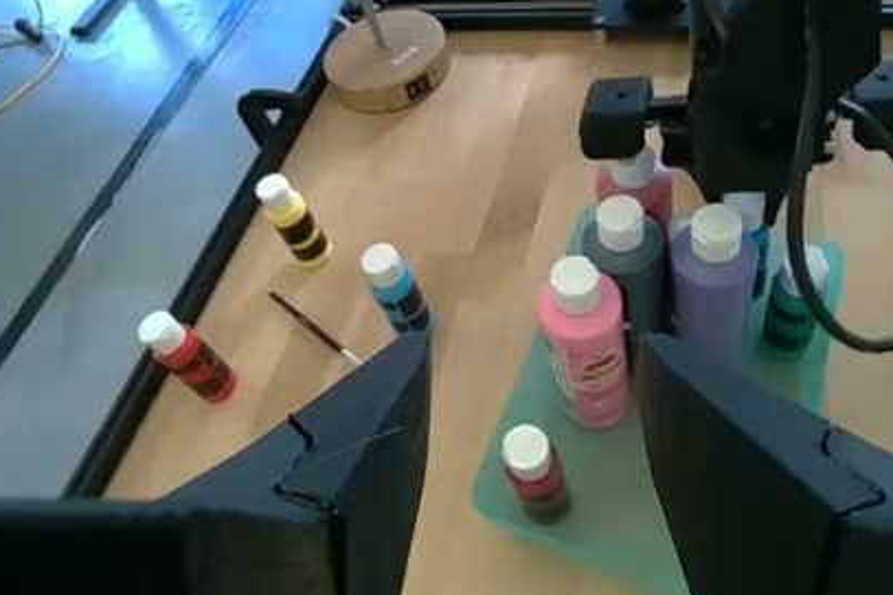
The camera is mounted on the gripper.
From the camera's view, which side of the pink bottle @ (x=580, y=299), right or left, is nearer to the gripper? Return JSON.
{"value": "left"}
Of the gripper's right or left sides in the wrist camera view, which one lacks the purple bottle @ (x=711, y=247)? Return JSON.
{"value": "left"}
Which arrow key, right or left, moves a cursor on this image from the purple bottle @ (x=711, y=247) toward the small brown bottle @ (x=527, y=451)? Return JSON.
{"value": "left"}
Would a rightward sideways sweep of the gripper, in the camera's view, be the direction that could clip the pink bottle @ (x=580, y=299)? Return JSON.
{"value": "yes"}
